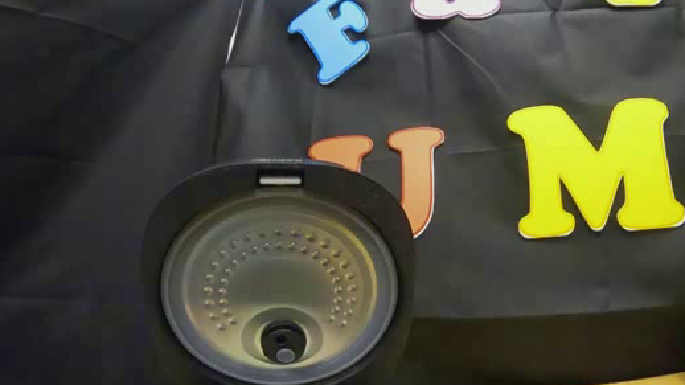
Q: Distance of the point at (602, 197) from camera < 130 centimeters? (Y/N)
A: Y
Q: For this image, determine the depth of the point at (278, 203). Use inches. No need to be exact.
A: 12
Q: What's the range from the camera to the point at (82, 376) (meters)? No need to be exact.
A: 0.70
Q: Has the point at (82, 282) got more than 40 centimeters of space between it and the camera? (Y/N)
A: Y
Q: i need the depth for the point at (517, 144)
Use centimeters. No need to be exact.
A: 75
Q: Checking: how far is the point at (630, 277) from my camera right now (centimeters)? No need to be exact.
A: 60
